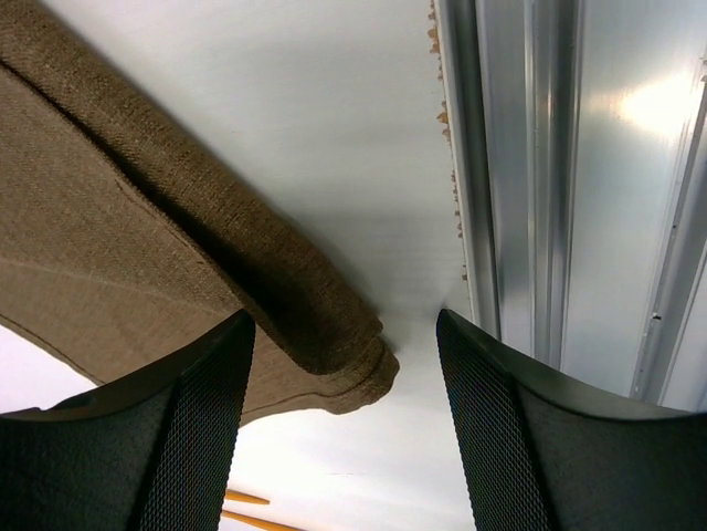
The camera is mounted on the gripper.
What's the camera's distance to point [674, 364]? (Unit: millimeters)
approximately 127 millimeters
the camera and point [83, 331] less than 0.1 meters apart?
no
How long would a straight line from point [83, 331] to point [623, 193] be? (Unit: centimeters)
approximately 27 centimeters
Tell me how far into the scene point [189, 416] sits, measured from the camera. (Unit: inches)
approximately 4 inches
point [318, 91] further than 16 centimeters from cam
no
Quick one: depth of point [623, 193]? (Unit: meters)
approximately 0.10 meters
